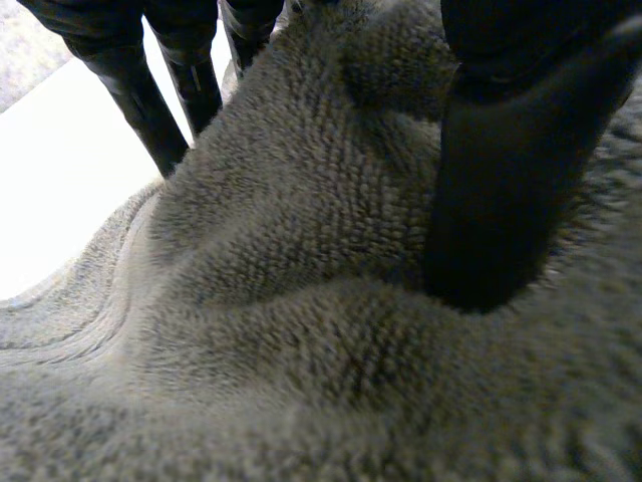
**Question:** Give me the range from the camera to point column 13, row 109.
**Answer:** 54.9cm.

